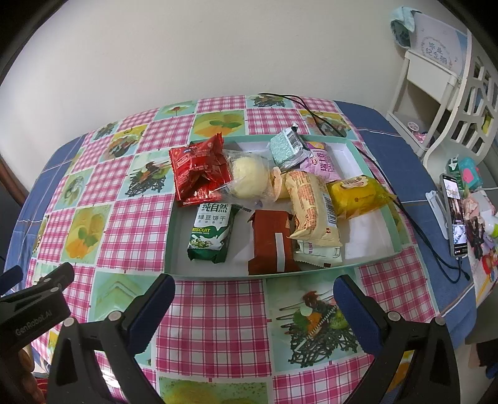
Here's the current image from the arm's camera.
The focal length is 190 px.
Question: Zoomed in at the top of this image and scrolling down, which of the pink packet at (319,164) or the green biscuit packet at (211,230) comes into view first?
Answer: the pink packet

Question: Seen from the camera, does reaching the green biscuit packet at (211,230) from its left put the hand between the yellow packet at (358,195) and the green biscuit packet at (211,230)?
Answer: no

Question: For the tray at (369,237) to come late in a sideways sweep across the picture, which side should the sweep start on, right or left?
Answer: left

